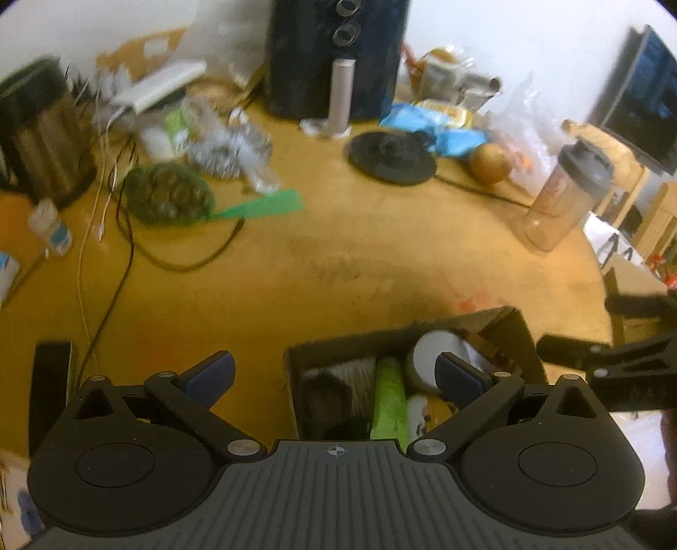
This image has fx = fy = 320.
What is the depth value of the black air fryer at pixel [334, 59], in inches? 15.3
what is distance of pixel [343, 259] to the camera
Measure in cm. 35.4
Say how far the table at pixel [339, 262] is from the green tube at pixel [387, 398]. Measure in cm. 17.2
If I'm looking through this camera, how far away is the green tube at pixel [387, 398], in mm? 221
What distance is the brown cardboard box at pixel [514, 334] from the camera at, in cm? 26.5
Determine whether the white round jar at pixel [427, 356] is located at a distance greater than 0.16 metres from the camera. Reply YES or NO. YES
